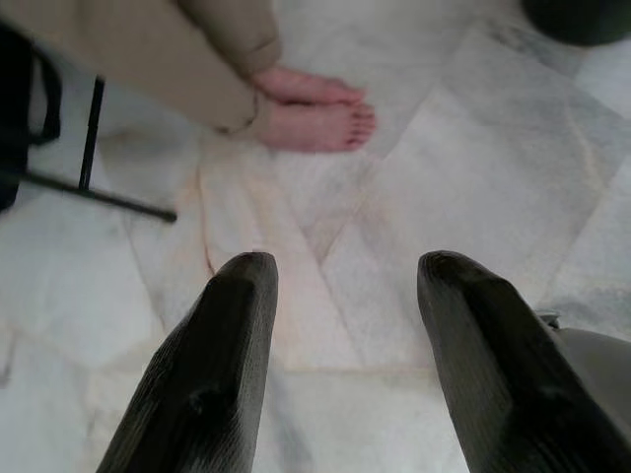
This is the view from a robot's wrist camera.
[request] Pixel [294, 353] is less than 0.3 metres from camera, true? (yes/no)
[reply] no
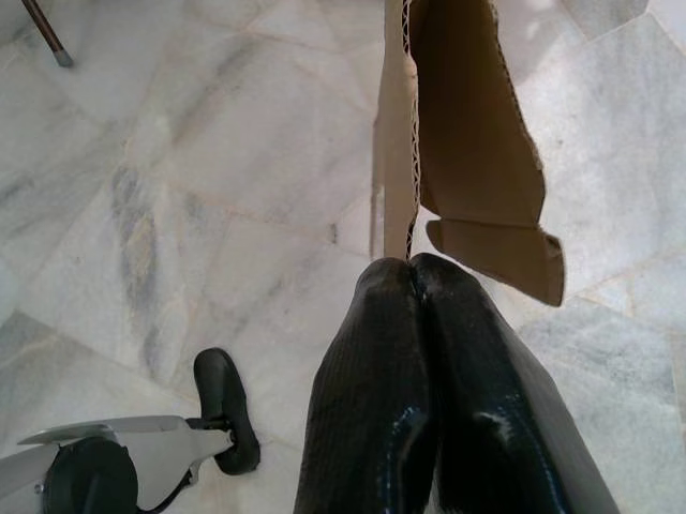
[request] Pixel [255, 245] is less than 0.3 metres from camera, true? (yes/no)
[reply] no
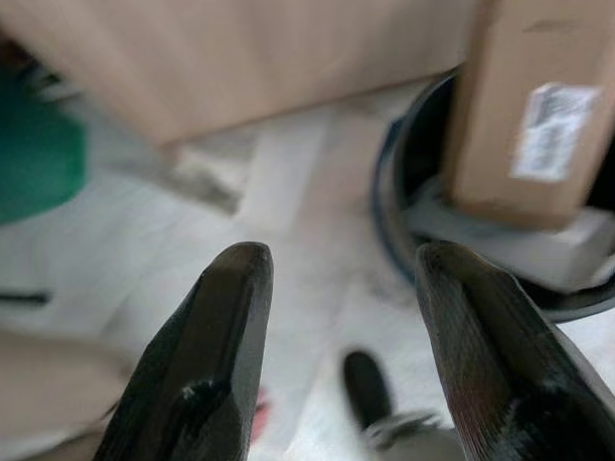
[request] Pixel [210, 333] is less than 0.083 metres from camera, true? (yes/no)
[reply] yes
